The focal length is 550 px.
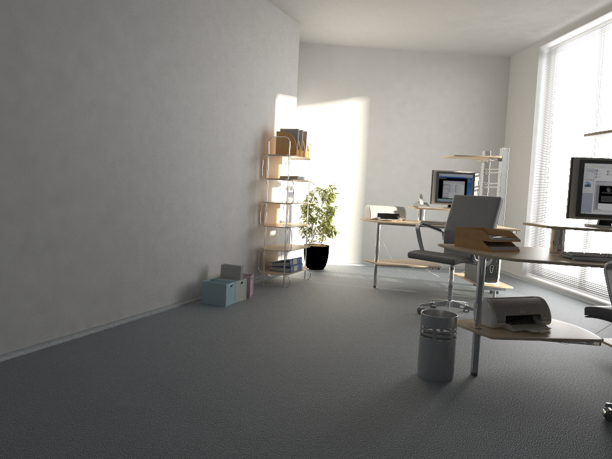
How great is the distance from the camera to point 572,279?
6.22 metres

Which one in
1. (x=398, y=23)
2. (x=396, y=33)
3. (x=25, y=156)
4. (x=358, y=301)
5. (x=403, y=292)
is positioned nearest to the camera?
(x=25, y=156)

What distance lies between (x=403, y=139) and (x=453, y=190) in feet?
5.81

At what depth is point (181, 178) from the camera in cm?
458

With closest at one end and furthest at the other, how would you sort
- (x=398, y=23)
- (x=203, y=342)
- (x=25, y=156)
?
(x=25, y=156)
(x=203, y=342)
(x=398, y=23)

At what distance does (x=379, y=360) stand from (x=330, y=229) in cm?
389

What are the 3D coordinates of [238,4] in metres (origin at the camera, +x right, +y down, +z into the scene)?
(-0.64, -2.14, 5.24)

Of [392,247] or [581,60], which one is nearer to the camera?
[581,60]

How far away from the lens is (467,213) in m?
4.94

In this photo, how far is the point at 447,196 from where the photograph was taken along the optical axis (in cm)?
608

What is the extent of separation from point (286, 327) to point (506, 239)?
5.73 feet

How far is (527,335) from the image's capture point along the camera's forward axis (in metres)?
3.07

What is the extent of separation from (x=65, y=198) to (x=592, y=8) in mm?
5322

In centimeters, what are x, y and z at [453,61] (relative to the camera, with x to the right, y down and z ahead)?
(204, -231, 759)

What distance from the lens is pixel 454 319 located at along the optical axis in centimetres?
306

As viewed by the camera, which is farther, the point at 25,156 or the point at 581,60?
the point at 581,60

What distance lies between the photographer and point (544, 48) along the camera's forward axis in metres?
6.87

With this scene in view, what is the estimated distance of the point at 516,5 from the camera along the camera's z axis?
18.3ft

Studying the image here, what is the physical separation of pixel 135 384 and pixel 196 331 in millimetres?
1073

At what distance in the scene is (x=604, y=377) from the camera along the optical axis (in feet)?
10.8

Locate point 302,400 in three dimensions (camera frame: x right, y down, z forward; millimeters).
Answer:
(-18, 845, 2718)

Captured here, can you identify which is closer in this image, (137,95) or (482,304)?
(482,304)

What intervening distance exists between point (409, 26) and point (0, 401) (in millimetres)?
5689
